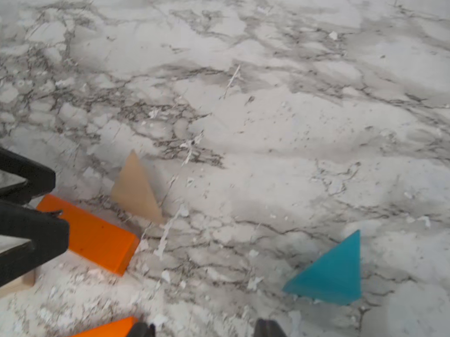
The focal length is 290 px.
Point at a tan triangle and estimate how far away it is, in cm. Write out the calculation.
Position in the image: (132, 193)
Edges: (114, 200), (150, 185)
Span in pixels = sqrt((150 - 114)**2 + (200 - 185)**2) = 39 px
True span ~ 2.9 cm
Distance from the camera = focal length * true span / span in pixels = 290 * 2.9 / 39 = 21.6 cm
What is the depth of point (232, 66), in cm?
30.0
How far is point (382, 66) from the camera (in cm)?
27.9
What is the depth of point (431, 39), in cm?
28.9
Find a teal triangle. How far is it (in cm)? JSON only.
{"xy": [341, 282], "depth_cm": 16.9}
